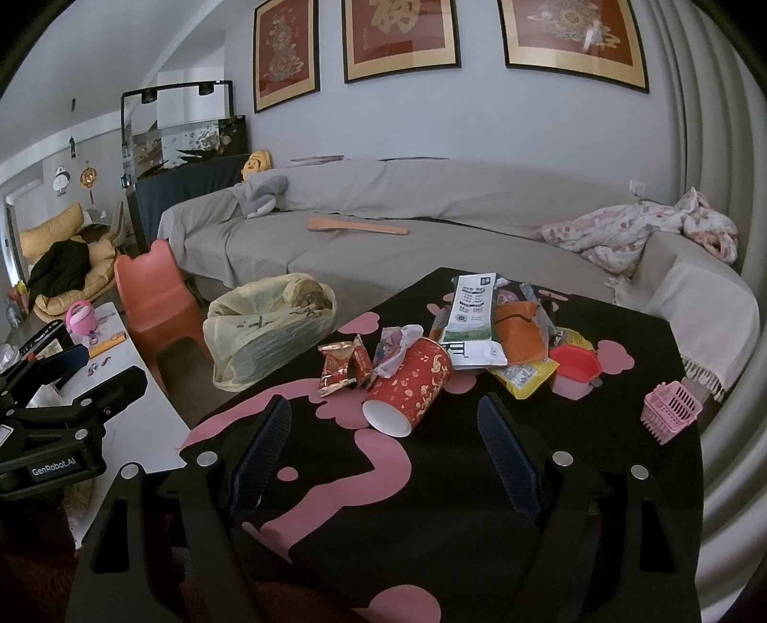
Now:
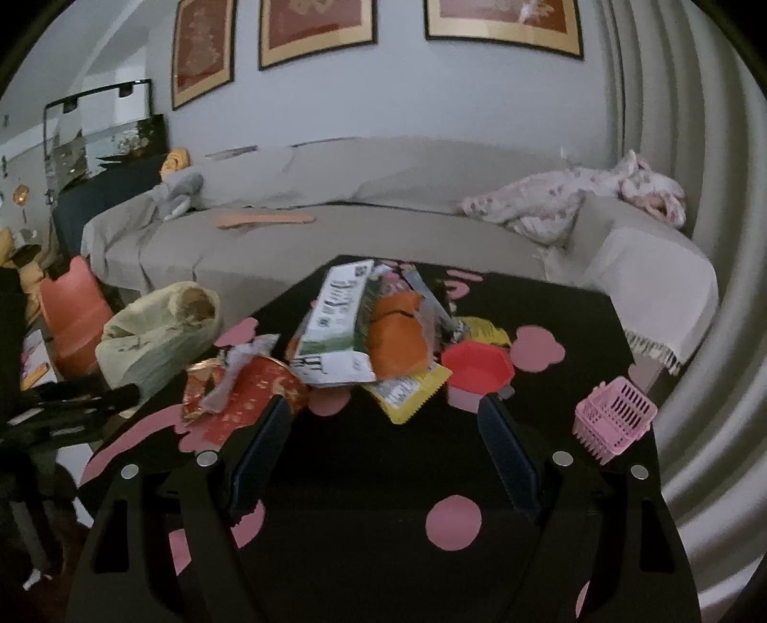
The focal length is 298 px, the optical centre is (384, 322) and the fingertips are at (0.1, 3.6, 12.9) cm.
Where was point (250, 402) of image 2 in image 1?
[415, 371]
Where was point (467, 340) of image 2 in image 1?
[565, 344]
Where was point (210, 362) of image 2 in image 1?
[346, 344]
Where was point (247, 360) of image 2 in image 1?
[412, 339]
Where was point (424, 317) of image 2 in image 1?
[540, 321]
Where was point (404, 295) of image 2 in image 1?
[521, 304]
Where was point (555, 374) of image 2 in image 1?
[627, 377]
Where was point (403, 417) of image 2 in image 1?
[525, 395]
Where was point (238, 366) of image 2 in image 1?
[406, 343]
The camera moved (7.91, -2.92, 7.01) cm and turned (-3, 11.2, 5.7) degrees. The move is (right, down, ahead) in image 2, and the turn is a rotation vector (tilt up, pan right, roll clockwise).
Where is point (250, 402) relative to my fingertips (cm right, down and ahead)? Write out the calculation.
Match in image 1: (415, 371)
Lens distortion: too large to triangulate
Depth: about 19.9 cm
Right of the camera: about -9.9 cm
Down from the camera: about 5.9 cm
From the fingertips = (right, down, depth) - fingertips = (-9.9, 5.9, 19.9) - (0.1, 3.6, 12.9) = (-10.0, 2.3, 7.0) cm
If I closed now, would that point be between the fingertips? no
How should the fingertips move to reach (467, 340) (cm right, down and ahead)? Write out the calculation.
Match in image 1: (565, 344)
Lens distortion: noticeable, but triangulation still works here
Corrected for the turn = (565, 344) rotated by (3, -11.2, -5.7) degrees = (493, 313)
Parallax in y = 313 - 340 = -27 px
Pixels from centre = 313 - 322 = -9 px
Depth = (focal length * move down - pixels from centre * move ahead) / parallax = (298 * (-2.92) - (-9) * 7.01) / (-27) = (-870.16 - (-63.09)) / (-27) = -807.07 / (-27) = 29.9 cm
Right of the camera: about 8.6 cm
Down from the camera: about 1.8 cm
From the fingertips = (right, down, depth) - fingertips = (8.6, 1.8, 29.9) - (0.1, 3.6, 12.9) = (8.5, -1.8, 17.0) cm
If I closed now, would that point be between the fingertips? no
